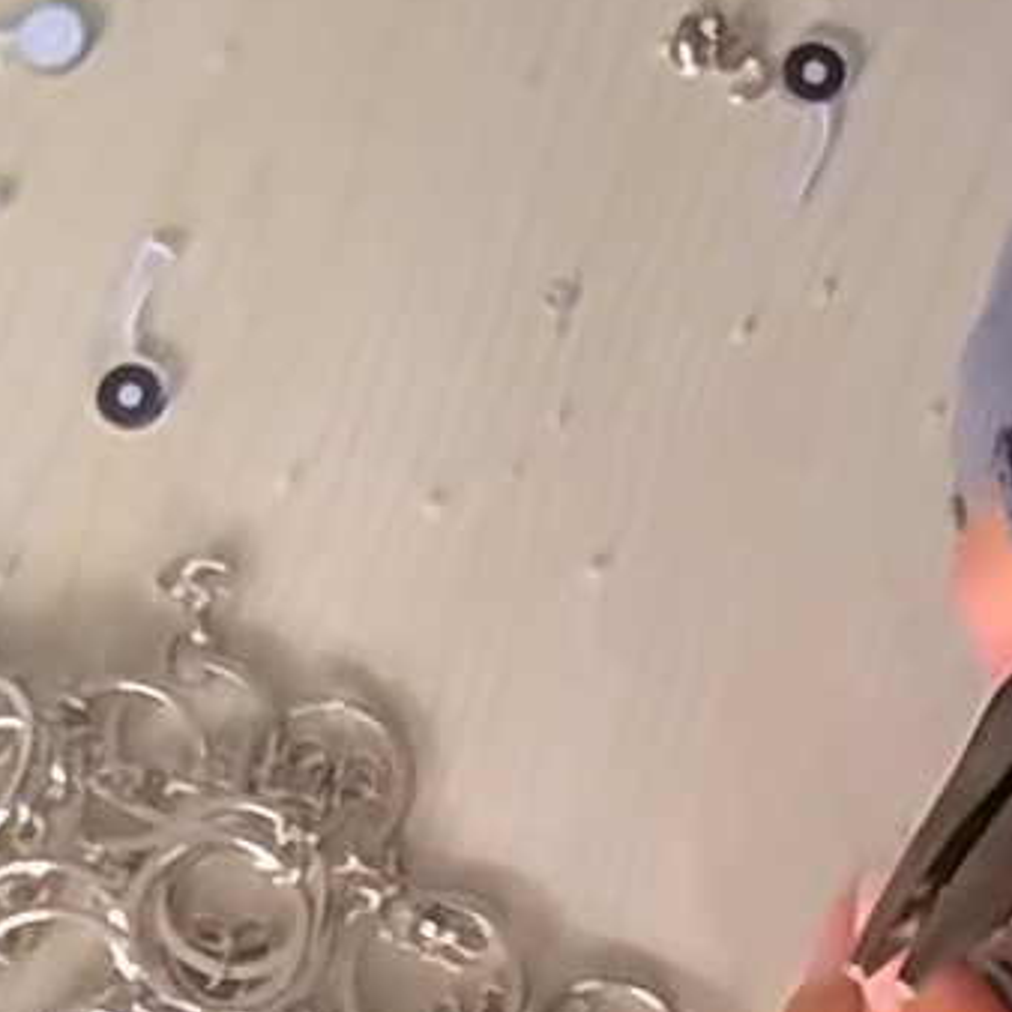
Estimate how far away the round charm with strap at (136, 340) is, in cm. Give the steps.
Opposite edges: (177, 237), (117, 432)
Physical size ≈ 3.0 cm
Apparent size = √((177 − 117)² + (432 − 237)²) = 204 px
Focal length ≈ 1820 px
Depth = focal length × physical size / apparent size = 1820 × 3.0 / 204 = 26.8 cm
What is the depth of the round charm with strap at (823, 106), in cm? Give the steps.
Opposite edges: (842, 33), (798, 199)
Physical size ≈ 2.5 cm
Apparent size = √((842 − 798)² + (199 − 33)²) = 172 px
Depth = focal length × physical size / apparent size = 1820 × 2.5 / 172 = 26.5 cm
